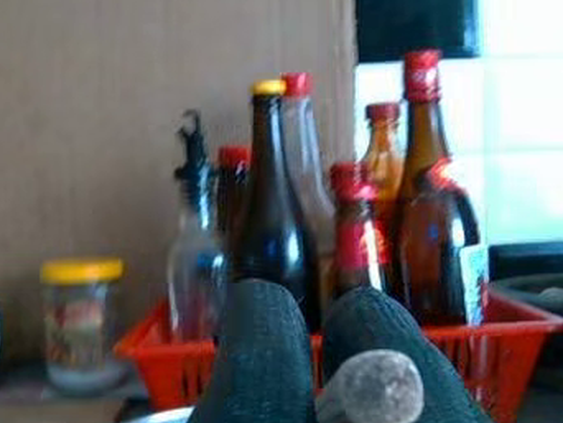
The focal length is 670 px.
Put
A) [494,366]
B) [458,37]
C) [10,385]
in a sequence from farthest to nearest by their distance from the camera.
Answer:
1. [458,37]
2. [10,385]
3. [494,366]

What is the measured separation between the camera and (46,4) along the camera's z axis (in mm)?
656

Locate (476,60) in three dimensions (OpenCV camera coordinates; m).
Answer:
(0.199, -0.154, 0.701)

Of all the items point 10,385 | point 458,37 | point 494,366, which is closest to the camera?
point 494,366

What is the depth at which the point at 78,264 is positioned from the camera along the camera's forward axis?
1.925ft

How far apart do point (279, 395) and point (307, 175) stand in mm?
473

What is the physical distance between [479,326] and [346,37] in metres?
0.340

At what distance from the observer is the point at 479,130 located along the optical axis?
70.4 cm

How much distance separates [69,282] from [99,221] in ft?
0.335

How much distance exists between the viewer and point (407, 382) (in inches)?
2.56

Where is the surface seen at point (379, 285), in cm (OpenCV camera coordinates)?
(7.0, 5.4, 48.4)

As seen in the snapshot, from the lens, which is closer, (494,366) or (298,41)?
(494,366)

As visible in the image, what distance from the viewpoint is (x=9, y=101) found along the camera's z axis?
2.160ft

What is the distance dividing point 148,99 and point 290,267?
0.262 m

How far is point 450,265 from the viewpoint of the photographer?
1.579ft

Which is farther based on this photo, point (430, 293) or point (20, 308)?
point (20, 308)

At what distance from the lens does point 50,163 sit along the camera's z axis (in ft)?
2.171

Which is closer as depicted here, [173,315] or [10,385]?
[173,315]

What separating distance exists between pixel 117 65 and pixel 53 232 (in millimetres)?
179

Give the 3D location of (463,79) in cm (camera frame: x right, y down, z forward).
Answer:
(18.5, -13.4, 70.0)

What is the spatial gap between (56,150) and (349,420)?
2.115 feet

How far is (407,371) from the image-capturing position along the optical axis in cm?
6.6

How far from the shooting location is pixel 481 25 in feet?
2.297
